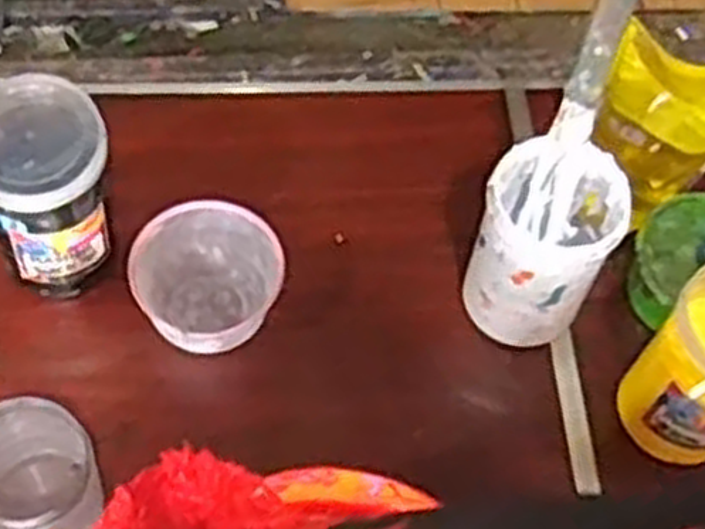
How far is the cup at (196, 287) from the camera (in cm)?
86.7
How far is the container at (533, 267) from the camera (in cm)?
82.8
